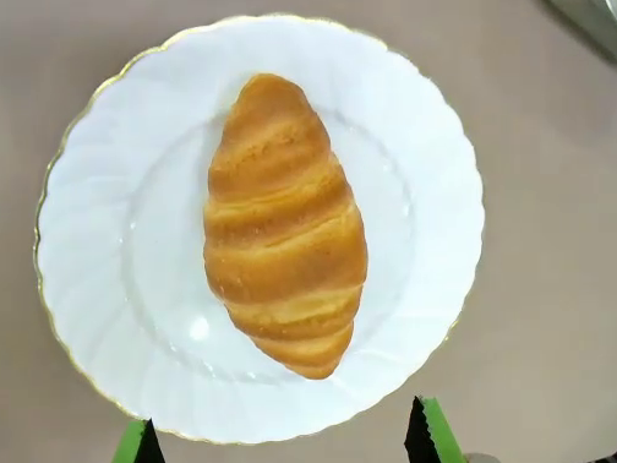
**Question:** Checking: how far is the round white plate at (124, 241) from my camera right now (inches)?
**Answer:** About 7.5 inches.

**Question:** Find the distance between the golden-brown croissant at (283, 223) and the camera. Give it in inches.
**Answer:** About 6.5 inches.

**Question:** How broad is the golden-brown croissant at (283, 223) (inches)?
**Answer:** About 2.5 inches.

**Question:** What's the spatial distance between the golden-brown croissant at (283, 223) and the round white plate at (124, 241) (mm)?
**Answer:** About 72 millimeters.

